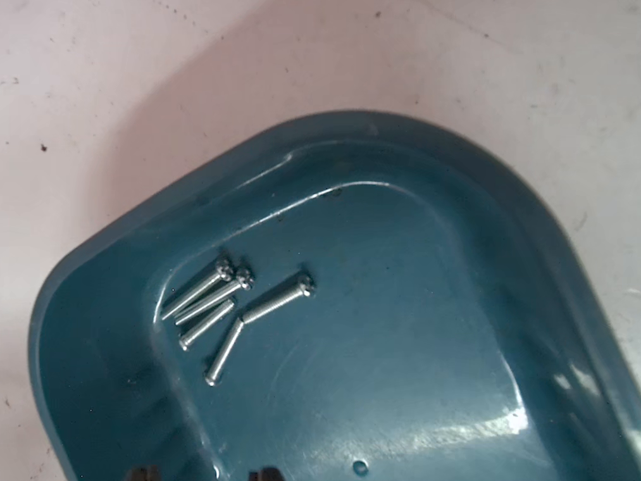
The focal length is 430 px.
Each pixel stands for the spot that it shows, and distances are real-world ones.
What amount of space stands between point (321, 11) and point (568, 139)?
0.290ft

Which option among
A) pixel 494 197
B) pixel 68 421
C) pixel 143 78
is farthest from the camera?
pixel 143 78

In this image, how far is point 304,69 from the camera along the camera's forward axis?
0.16 meters

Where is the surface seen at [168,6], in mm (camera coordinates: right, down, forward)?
(-64, -91, 170)

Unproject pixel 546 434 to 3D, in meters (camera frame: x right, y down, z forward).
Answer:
(0.074, 0.063, 0.168)

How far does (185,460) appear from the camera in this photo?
0.19m

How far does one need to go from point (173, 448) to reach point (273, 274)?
0.09 m

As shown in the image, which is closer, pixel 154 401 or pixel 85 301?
pixel 85 301

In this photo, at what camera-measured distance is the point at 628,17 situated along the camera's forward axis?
14.7cm

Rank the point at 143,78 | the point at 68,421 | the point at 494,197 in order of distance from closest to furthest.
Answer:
1. the point at 494,197
2. the point at 68,421
3. the point at 143,78

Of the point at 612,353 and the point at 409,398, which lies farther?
the point at 409,398

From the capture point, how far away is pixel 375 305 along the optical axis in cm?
17.3

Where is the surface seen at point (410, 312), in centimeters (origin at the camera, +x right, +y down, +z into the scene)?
(3.1, 2.5, 17.1)

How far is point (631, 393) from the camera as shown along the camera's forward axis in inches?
4.20

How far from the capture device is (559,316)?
108 millimetres

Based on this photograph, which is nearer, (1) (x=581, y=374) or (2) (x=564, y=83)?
(1) (x=581, y=374)

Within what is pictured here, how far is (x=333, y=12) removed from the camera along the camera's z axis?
0.523 ft

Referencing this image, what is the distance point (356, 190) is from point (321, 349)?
62mm

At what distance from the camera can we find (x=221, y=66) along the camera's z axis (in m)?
0.17

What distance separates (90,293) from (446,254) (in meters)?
0.14

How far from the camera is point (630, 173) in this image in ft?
0.50

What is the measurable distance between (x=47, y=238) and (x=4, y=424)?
130 mm

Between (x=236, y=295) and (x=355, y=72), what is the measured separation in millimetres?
95
